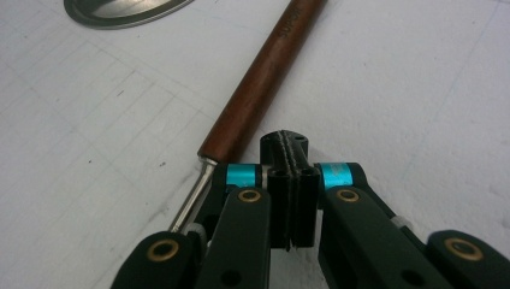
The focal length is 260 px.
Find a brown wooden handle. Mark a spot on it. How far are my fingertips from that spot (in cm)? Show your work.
Where the fingertips would meet: at (275, 159), depth ≈ 11.2 cm
Brown wooden handle: at (232, 130), depth ≈ 11.4 cm
Forward = object depth - fingertip depth = 11.4 - 11.2 = 0.2 cm
Right of the fingertips ≈ -1.8 cm
Down from the fingertips ≈ -1.2 cm
Distance = √(forward² + right² + down²) = √(0.2² + (-1.8)² + (-1.2)²) = 2.2 cm
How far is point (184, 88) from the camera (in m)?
0.144
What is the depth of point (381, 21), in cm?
14.0
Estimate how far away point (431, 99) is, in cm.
11.4
